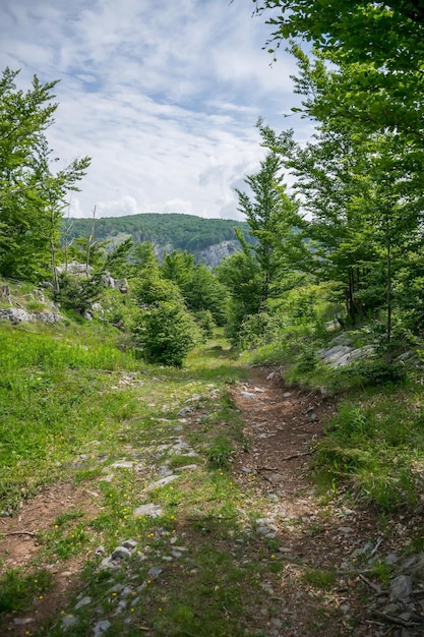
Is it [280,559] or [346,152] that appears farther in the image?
[346,152]

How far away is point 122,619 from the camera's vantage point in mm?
3221

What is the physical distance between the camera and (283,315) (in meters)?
20.7

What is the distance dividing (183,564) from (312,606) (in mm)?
1320

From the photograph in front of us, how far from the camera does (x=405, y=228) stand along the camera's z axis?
670 cm

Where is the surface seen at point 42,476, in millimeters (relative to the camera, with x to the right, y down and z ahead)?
(-2617, 2437, 5723)

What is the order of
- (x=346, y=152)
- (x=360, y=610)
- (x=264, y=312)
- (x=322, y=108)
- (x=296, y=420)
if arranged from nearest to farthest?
1. (x=360, y=610)
2. (x=322, y=108)
3. (x=296, y=420)
4. (x=346, y=152)
5. (x=264, y=312)

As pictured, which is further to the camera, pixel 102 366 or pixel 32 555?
pixel 102 366

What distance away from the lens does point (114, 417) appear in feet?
27.1

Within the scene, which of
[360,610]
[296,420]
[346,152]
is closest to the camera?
[360,610]

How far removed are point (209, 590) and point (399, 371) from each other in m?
5.50

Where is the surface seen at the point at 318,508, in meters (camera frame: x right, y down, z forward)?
(1.39, 2.47, 4.84)

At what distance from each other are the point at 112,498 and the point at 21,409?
323 cm

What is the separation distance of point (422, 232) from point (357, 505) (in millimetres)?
5350

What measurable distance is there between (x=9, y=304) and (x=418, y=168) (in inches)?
551

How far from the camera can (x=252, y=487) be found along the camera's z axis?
5.48 m

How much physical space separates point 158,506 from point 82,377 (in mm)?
5651

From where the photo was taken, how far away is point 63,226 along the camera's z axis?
22.9 meters

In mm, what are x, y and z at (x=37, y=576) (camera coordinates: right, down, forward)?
(-1828, 2694, 3881)

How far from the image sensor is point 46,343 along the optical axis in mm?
11148

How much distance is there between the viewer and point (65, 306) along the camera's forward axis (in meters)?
18.3

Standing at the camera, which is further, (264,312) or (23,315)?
(264,312)

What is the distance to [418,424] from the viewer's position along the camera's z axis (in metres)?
5.54
